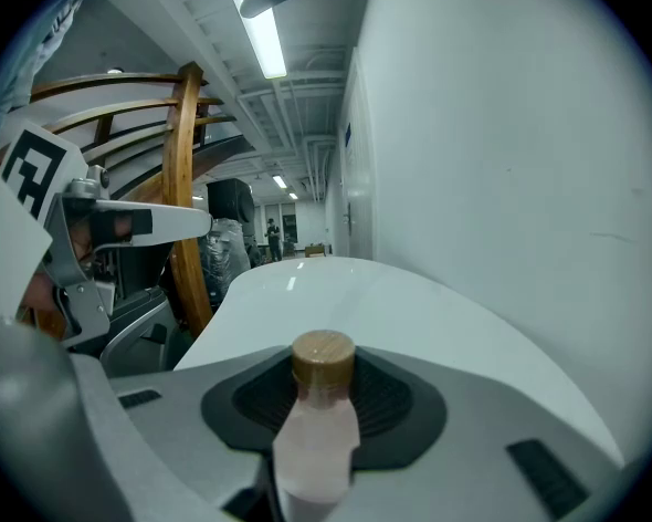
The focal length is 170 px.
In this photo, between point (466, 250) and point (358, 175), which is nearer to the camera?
point (466, 250)

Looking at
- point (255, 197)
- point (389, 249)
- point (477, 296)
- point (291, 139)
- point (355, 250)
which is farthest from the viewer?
point (255, 197)

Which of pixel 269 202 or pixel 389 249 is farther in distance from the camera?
pixel 269 202

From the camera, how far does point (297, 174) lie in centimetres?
304.8

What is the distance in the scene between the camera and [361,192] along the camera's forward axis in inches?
42.93

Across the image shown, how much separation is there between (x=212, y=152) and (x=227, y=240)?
81.7 centimetres

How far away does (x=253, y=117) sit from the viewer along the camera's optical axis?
150.1 cm

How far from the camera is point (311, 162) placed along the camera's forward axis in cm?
269.3

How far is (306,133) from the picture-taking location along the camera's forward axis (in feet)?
6.47

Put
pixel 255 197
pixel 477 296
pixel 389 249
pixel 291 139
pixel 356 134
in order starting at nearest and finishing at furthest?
1. pixel 477 296
2. pixel 389 249
3. pixel 356 134
4. pixel 291 139
5. pixel 255 197

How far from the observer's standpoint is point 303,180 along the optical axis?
3.23 m

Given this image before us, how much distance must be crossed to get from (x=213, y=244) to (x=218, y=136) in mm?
2001

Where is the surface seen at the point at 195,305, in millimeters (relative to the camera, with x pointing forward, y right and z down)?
(818, -774, 261)

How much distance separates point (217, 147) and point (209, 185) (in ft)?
2.31

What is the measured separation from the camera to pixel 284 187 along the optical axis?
10.528ft

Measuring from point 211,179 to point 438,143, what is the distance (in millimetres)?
4008

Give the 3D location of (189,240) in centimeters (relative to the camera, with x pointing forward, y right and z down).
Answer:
(80.0, -78.4, -12.2)

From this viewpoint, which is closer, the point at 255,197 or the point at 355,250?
the point at 355,250

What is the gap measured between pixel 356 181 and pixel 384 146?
55.5 cm

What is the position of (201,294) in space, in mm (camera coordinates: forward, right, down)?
(871, -761, 203)

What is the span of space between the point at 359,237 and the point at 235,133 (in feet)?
7.86

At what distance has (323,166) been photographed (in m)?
2.87

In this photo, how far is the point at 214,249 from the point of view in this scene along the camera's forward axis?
1179mm
